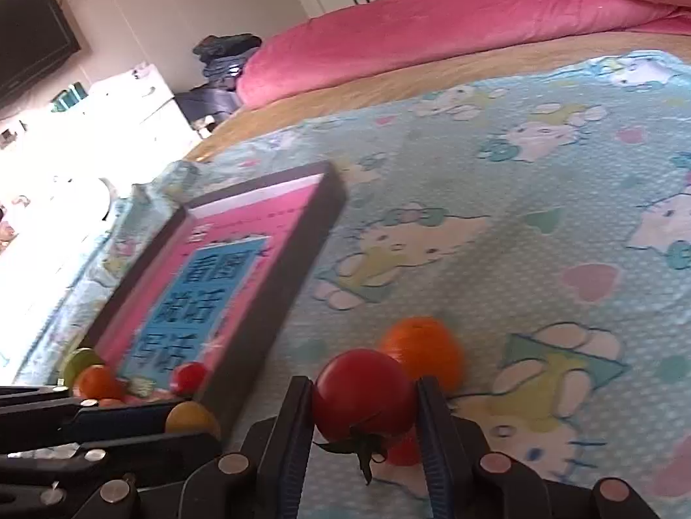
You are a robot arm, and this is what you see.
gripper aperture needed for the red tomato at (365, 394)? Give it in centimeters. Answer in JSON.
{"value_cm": 2.9}
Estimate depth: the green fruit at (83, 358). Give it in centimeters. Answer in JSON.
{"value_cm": 28.8}
